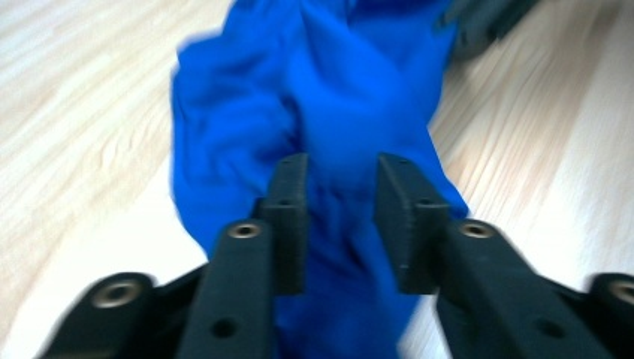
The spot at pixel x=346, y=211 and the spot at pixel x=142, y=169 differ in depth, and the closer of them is the spot at pixel x=346, y=211.
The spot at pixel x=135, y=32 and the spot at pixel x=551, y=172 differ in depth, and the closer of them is the spot at pixel x=551, y=172.
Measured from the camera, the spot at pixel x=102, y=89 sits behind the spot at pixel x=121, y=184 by 4.0 cm.
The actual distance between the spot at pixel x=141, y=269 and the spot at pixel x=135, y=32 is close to 18.2 cm.
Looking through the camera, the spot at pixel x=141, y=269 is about 13.9 cm away.
